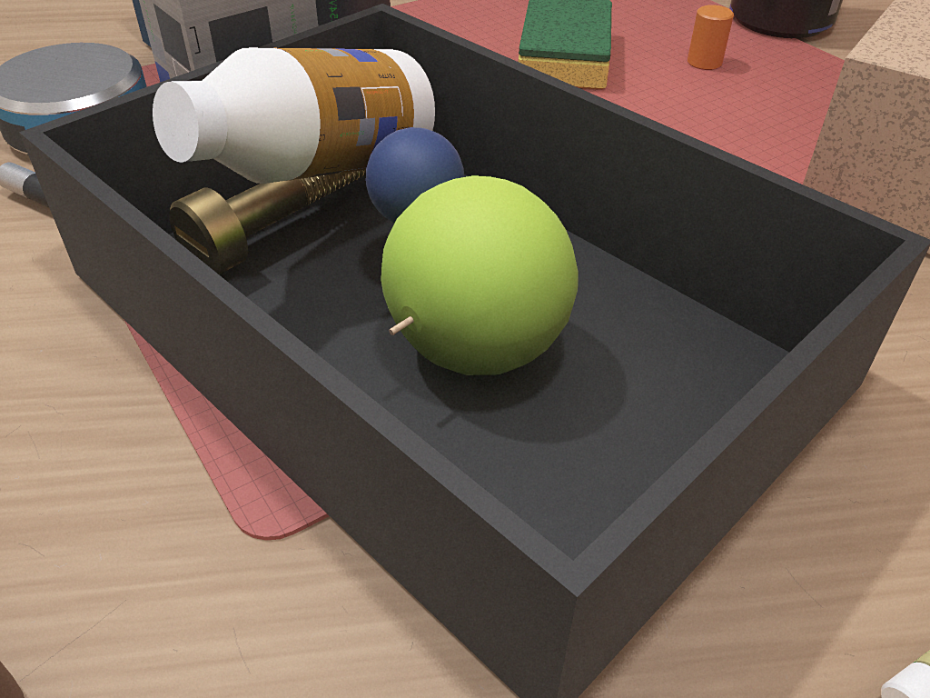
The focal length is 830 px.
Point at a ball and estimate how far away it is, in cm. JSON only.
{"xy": [409, 168], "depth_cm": 33.9}
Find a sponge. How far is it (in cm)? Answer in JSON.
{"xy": [568, 40], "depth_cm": 53.5}
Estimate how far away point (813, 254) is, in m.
0.326
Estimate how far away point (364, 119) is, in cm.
35.9
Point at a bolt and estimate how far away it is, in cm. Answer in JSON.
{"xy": [242, 215], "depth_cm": 38.5}
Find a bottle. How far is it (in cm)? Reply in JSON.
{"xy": [293, 111], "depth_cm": 32.9}
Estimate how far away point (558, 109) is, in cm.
38.5
